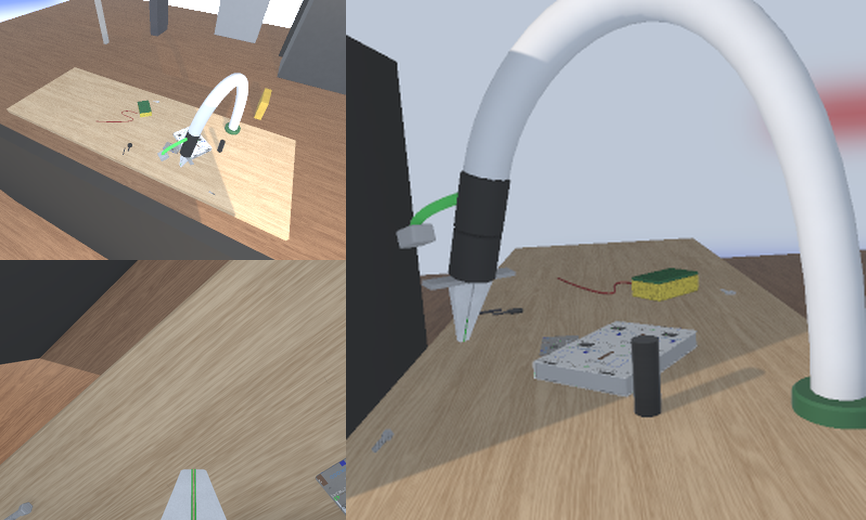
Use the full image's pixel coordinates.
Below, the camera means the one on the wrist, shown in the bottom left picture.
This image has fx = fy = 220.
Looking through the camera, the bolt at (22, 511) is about 0.205 metres away.
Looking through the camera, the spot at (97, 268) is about 0.659 metres away.
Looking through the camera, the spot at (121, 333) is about 0.845 metres away.
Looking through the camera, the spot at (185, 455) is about 0.178 metres away.
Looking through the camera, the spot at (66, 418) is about 0.185 metres away.
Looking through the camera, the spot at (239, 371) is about 0.154 metres away.
